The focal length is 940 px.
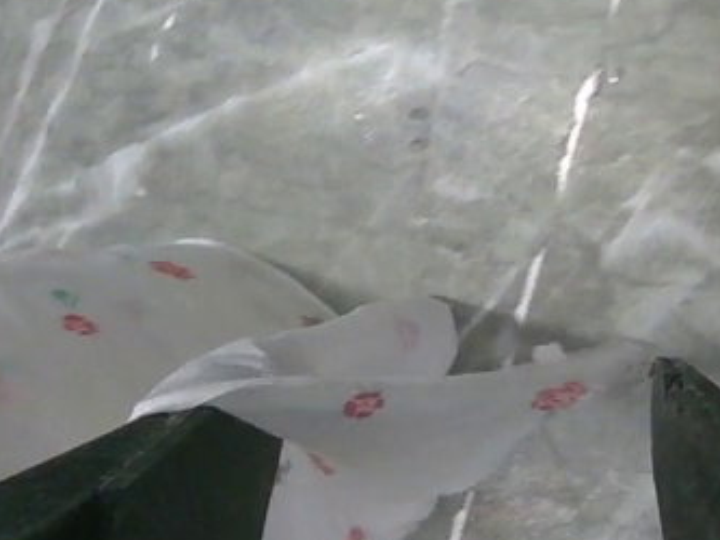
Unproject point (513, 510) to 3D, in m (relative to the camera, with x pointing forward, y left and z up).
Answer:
(0.212, -0.035, -0.055)

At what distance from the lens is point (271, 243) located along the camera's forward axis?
23.5cm

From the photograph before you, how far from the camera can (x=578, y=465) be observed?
0.671ft

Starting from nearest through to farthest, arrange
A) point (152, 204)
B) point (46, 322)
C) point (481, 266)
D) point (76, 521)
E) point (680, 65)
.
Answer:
point (76, 521), point (46, 322), point (680, 65), point (481, 266), point (152, 204)

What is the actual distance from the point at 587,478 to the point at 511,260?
0.168 feet

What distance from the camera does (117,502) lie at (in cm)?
9.3

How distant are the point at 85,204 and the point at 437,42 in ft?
0.349

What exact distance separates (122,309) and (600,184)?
99mm

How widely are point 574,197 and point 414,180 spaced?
0.038m

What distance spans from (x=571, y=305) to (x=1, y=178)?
162mm

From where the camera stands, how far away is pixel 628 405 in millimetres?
198

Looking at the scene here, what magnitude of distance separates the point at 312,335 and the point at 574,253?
0.065m

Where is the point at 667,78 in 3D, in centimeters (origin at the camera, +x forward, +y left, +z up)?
(18.9, -6.4, 4.0)

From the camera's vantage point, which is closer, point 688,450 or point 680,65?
point 688,450

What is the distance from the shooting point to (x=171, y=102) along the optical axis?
244mm

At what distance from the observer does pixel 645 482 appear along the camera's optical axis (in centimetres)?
19.8

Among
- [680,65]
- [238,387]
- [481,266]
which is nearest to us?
[238,387]

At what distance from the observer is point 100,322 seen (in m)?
0.169

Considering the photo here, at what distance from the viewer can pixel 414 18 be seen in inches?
8.39

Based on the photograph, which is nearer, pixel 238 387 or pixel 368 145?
pixel 238 387

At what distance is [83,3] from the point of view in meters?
0.254

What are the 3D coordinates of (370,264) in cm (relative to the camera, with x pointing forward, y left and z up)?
(22.3, -0.3, 0.1)

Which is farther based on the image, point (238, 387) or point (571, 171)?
point (571, 171)
